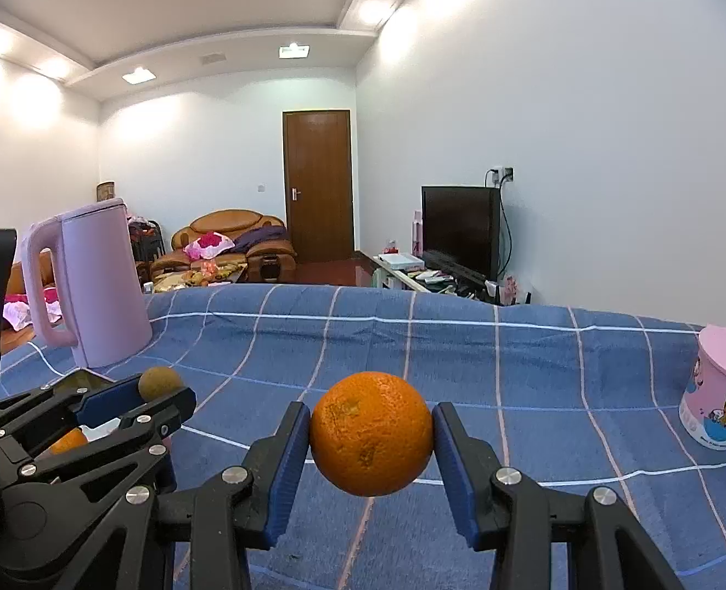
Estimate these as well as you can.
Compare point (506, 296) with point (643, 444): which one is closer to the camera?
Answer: Point (643, 444).
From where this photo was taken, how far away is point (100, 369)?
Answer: Approximately 1.1 ft.
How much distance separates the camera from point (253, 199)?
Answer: Approximately 13.1 ft.
